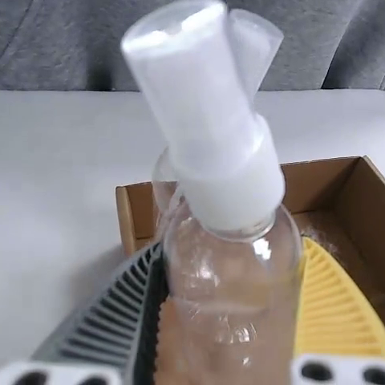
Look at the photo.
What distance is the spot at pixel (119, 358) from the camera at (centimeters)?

8.3 cm.

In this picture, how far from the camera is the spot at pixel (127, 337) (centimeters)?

8.8 cm.

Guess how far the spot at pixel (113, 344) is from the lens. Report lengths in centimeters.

8.5 cm.

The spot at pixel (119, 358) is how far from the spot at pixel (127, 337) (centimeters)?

0.6 cm.

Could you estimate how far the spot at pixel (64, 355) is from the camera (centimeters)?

8.2 cm.

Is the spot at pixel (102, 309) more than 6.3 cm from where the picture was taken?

Yes.

